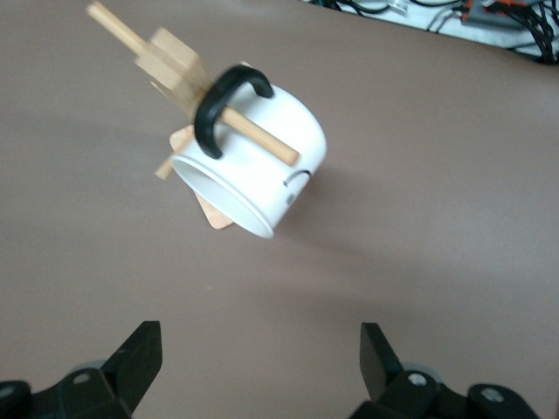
Is 9 centimetres more than the distance from the fingertips to the cup at x=262, y=165? True or false?
False
